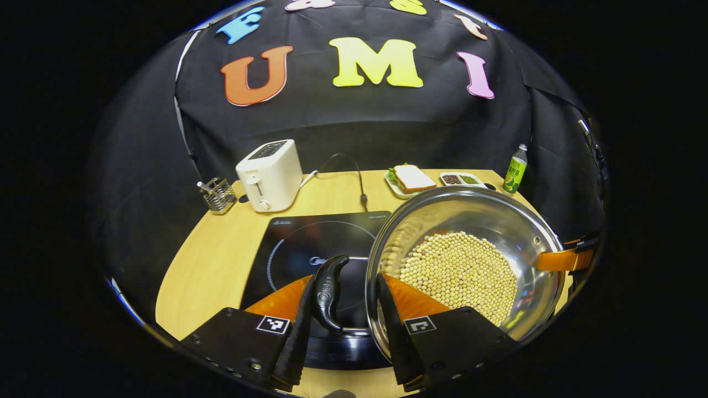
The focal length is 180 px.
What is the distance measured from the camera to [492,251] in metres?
0.181

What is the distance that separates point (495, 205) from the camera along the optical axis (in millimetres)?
187

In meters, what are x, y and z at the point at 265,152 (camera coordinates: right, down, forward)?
(-0.244, -0.156, 0.434)

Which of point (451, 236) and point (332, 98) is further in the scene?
point (332, 98)

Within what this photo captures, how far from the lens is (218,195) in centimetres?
40.7

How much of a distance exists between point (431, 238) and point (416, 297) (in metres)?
0.137

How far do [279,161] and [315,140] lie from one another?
28.0cm

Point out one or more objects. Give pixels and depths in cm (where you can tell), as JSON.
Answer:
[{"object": "wire utensil rack", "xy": [217, 195]}, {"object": "sandwich plate", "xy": [412, 179], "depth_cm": 48.5}, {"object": "steel pot", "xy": [487, 213], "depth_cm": 19.7}, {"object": "divided dish", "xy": [462, 178], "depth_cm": 51.0}, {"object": "white toaster", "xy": [270, 174], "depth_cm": 37.8}, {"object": "green bottle", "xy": [516, 168]}]

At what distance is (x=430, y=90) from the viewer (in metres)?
0.514

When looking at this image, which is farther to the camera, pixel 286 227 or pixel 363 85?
pixel 363 85

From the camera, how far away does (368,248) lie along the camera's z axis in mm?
278

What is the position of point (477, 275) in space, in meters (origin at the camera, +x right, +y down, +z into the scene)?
(0.154, 0.103, 0.159)

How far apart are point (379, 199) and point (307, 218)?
0.214 metres

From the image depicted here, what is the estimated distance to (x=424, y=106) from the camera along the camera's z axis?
55.7 cm

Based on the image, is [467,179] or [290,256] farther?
[467,179]

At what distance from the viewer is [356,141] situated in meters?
0.640

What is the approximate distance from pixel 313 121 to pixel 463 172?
0.590 meters

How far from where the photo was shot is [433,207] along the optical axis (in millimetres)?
196
